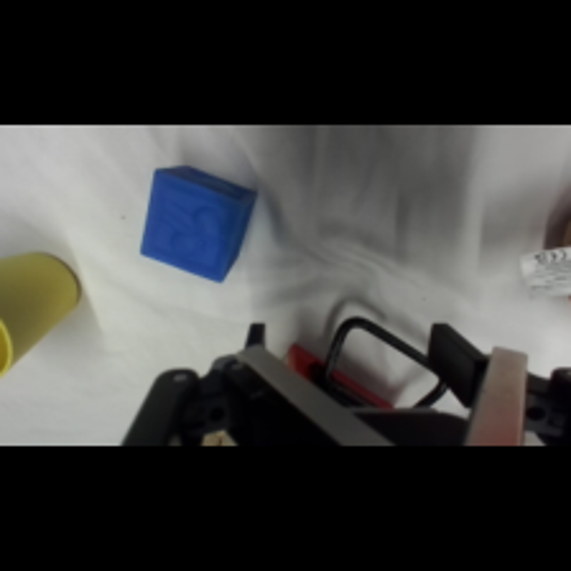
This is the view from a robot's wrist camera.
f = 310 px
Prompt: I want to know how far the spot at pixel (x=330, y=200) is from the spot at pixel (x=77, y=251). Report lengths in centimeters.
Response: Roughly 20.8 centimeters.

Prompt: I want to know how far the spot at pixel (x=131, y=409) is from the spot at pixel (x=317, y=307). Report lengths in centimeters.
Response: Roughly 21.9 centimeters.

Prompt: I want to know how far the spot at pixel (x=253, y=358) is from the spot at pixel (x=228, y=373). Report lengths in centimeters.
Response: Roughly 1.0 centimeters.

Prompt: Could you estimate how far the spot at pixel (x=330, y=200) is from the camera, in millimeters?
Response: It's roughly 228 millimeters from the lens.

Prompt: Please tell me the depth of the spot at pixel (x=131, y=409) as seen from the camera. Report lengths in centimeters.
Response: Its depth is about 31.3 centimeters.

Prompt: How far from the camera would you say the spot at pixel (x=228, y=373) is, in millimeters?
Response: Roughly 105 millimeters.

